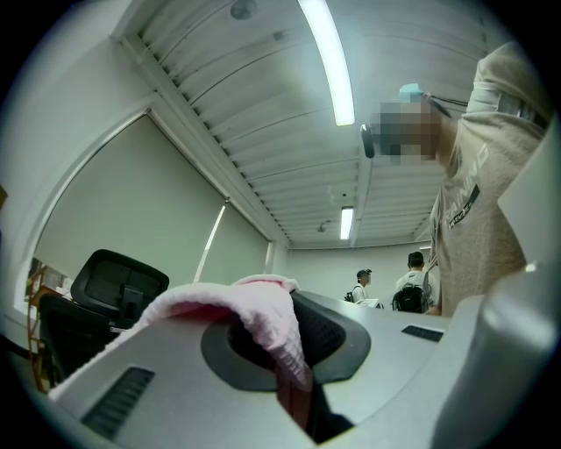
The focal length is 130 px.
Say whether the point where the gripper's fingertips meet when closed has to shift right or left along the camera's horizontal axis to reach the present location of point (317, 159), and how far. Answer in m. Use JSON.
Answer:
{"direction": "right", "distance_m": 0.491}

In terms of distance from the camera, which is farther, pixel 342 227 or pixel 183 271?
pixel 342 227

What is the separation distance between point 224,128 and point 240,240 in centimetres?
185.5

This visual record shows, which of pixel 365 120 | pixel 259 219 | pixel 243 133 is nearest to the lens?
pixel 365 120

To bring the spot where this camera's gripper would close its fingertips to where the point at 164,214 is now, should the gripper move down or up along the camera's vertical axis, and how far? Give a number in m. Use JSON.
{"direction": "up", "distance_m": 0.180}

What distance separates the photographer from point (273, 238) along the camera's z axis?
3.304 m

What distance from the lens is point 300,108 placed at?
1150 millimetres

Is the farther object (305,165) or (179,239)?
(305,165)

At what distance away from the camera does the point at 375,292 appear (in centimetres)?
263.8

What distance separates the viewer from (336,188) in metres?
2.083

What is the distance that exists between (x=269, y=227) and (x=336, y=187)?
1654 mm

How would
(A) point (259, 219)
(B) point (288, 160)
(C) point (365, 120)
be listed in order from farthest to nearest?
(A) point (259, 219), (B) point (288, 160), (C) point (365, 120)

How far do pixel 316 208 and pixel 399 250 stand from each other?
273.3cm

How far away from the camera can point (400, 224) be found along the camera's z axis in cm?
255.6

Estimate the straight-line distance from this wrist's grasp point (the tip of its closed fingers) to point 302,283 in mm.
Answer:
3622

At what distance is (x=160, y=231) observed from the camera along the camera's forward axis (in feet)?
3.877

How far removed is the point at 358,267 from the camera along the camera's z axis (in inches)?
122.70

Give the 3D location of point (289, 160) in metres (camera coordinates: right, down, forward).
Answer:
(0.114, -0.929, 1.760)

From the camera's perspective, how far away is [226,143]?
1593 millimetres

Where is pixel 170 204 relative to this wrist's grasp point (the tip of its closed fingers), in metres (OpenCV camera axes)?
(-1.320, -0.299, 1.176)

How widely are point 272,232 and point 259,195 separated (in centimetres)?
98.4

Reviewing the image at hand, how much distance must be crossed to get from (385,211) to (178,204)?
3525 mm

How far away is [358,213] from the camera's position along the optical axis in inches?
88.95

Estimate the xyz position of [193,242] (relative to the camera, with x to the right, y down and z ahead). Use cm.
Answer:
(-117.7, 22.7, 156.8)

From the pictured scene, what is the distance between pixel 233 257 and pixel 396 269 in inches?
153.52

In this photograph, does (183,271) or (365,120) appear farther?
(183,271)

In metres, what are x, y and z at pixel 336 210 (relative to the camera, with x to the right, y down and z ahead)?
(1.096, -0.312, 2.541)
